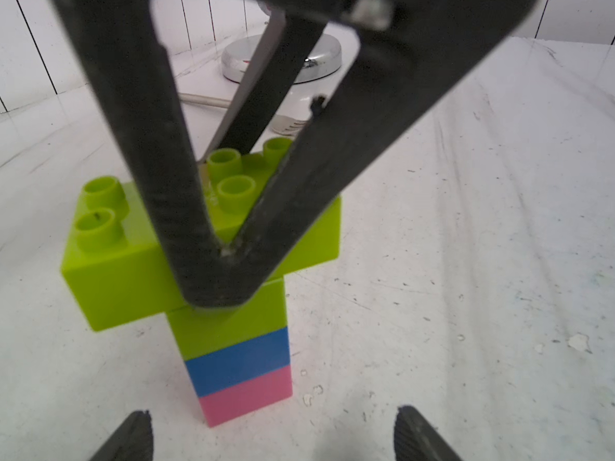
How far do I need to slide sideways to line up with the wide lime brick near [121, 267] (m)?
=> Left by 0.029 m
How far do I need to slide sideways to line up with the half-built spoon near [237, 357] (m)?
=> Left by 0.008 m
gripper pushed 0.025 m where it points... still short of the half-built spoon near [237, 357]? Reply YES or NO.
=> NO
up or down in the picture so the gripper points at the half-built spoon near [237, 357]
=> Up
